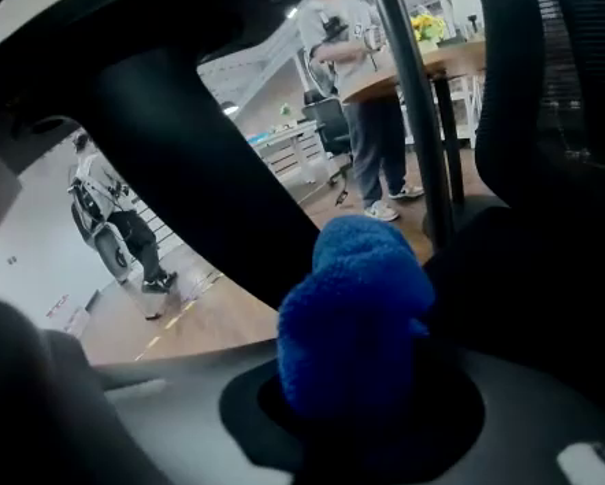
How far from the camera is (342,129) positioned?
2004 mm

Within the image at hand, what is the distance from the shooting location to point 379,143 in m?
0.983

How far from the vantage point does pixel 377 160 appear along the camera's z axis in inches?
40.75

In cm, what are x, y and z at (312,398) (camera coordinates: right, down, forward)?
(0.1, 5.3, 6.3)

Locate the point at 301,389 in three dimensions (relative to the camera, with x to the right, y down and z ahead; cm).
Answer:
(-0.2, 4.9, 6.4)

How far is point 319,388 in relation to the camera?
0.063 m

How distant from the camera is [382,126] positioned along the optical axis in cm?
94.9

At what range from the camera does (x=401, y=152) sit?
106.0cm

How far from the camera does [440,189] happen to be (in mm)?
308

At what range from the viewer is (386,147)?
104.4 centimetres
